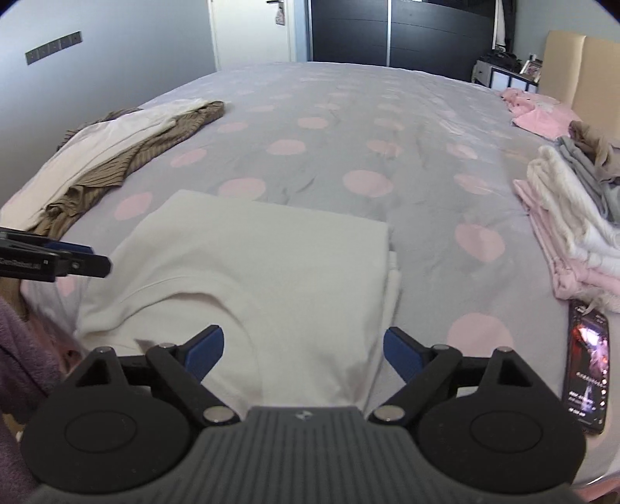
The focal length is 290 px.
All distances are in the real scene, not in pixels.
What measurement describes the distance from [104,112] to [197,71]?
3.599ft

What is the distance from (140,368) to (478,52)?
272.4cm

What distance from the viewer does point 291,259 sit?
10.28 inches

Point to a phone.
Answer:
(586, 360)

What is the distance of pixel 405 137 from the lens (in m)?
0.54

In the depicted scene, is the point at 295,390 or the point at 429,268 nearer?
the point at 295,390

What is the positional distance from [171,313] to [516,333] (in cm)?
33.4

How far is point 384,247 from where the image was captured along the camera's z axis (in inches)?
10.45

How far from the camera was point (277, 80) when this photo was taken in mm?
984

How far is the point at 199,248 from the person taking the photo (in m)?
0.28

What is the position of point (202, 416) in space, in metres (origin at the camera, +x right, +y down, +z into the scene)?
(-0.022, 0.034, 0.054)

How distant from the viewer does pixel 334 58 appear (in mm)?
2102

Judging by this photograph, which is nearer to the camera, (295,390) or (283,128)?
(295,390)

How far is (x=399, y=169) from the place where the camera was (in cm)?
43.5

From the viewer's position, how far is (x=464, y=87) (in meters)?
1.06

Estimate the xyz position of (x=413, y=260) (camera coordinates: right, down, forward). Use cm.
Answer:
(11.5, -0.1, 29.6)

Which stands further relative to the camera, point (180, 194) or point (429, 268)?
point (180, 194)

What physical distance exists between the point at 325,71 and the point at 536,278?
4.062 ft
